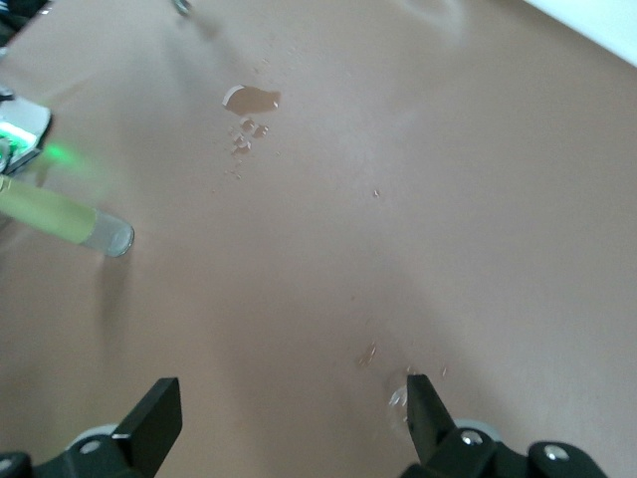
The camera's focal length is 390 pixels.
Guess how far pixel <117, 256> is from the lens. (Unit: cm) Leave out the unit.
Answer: 75.3
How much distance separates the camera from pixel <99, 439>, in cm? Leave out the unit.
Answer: 10.7
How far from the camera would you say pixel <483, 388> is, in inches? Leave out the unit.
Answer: 16.6
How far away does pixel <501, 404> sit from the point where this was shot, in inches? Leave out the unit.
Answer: 16.1
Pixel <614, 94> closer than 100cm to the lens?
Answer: Yes
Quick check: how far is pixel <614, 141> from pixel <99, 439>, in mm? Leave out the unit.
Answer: 560
